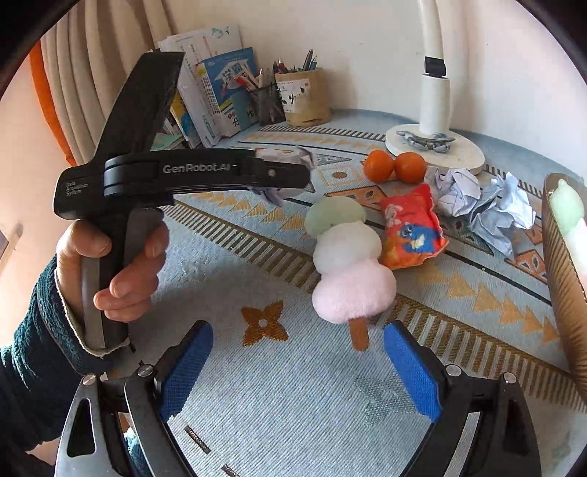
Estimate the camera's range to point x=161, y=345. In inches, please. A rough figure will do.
7 in
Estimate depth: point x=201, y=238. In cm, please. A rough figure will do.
24 cm
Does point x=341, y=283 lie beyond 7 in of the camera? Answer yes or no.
no
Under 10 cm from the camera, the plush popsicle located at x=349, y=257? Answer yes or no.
no
